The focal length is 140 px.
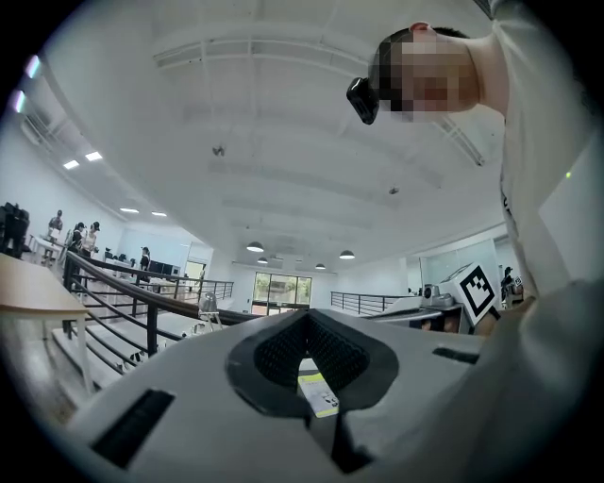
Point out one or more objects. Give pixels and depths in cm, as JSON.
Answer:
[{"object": "lamp", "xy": [208, 307], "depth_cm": 37.2}]

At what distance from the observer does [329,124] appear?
2033 millimetres

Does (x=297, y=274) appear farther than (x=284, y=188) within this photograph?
Yes

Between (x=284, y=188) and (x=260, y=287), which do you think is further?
(x=260, y=287)

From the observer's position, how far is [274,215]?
4939mm

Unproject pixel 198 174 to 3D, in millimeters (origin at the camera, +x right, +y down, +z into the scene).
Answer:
(-2685, -1726, 2992)

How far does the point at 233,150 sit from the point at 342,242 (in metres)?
5.398

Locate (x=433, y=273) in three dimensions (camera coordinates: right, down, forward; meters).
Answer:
(4.927, 1.218, 4.207)

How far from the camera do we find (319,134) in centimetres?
224.2

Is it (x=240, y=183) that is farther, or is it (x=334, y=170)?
(x=240, y=183)

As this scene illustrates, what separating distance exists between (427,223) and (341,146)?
3590mm

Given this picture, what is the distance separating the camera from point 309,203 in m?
4.306

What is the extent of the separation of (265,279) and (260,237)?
112.18 inches

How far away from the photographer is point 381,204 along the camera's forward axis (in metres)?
3.928

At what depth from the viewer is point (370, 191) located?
3496 mm

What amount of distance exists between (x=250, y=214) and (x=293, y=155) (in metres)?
2.892

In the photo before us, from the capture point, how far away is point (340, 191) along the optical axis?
3.729 metres

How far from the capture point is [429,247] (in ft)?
10.884
